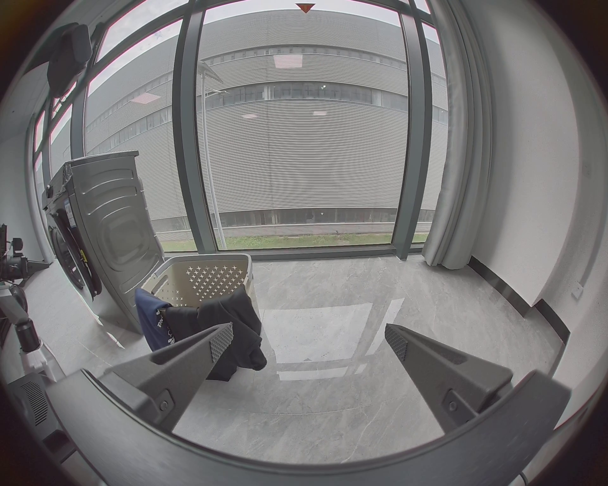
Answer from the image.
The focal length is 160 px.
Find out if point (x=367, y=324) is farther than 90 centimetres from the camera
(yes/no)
no
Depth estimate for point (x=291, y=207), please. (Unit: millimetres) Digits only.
1113
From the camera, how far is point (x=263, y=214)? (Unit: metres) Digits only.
1.126
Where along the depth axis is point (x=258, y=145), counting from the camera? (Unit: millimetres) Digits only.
911
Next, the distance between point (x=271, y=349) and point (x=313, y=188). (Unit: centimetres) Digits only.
94.4
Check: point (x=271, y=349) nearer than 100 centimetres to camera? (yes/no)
yes
